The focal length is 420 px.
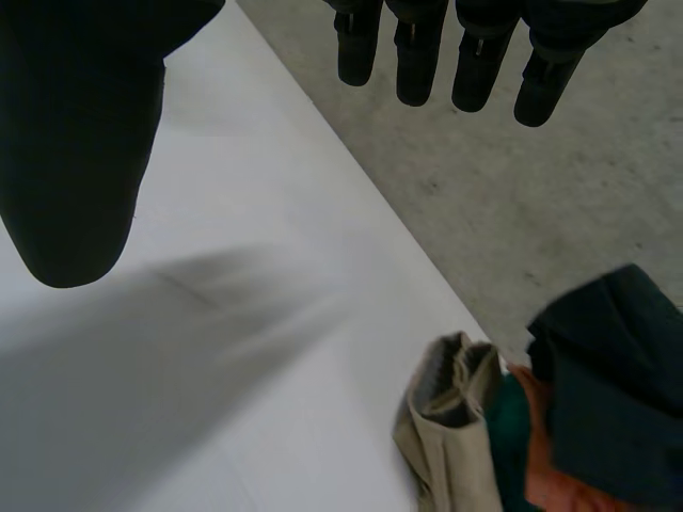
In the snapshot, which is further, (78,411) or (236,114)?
(236,114)

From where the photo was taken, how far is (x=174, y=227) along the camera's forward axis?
259 millimetres

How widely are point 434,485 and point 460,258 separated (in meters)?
0.46

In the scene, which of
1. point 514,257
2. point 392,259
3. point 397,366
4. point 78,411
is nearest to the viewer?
point 78,411

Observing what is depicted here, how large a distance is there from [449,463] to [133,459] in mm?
174

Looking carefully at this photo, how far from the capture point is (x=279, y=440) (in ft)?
0.72

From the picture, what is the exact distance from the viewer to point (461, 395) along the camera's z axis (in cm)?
30.5

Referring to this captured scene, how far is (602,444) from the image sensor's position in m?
0.22

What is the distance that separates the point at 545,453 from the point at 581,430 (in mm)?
33

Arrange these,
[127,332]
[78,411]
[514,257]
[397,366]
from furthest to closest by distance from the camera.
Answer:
1. [514,257]
2. [397,366]
3. [127,332]
4. [78,411]

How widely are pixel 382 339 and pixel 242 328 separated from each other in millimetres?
160

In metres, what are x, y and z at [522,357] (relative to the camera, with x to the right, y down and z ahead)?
(0.289, 0.165, 0.655)

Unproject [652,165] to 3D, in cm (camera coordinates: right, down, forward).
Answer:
(42.0, -11.6, 55.5)

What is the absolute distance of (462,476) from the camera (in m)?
0.24

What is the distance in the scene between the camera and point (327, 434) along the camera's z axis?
0.25m

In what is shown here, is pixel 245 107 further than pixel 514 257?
No

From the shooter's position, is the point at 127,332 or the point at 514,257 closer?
the point at 127,332

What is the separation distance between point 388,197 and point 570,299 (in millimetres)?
466

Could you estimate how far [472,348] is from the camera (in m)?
0.39

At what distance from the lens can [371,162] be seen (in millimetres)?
709

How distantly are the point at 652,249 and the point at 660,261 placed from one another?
0.02m

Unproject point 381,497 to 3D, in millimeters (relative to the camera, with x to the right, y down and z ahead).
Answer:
(26, 147, 251)

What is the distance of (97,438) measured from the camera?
0.510 ft
